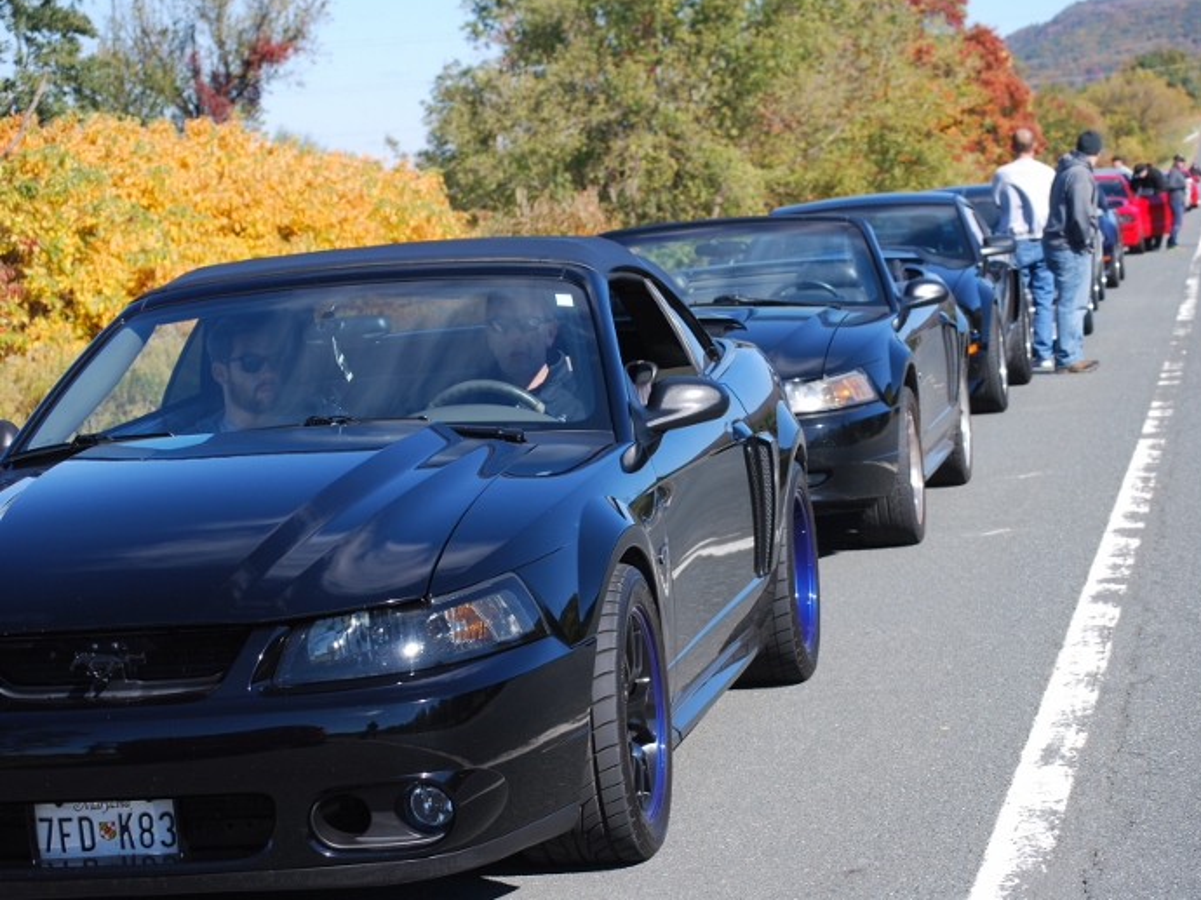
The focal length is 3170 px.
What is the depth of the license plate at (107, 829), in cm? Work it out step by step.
Endpoints: (35, 832), (177, 826)
Real size ≈ 27.5 cm
Size in pixels = √((177 - 35)² + (832 - 826)²) = 142 px
Depth = focal length · real size / size in pixels = 3170 · 27.5 / 142 = 613.9 cm
